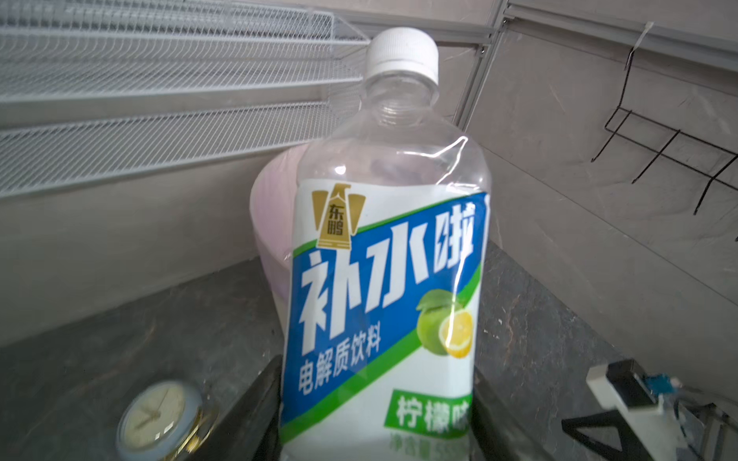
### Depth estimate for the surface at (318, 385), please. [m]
That's 0.068 m.

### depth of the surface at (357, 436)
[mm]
About 64 mm.

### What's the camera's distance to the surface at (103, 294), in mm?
Maybe 475 mm.

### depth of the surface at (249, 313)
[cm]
Approximately 50.1 cm.

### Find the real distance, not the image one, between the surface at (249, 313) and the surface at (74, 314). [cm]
Straight line: 27.8 cm.

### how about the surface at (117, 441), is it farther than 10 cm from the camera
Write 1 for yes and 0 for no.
1

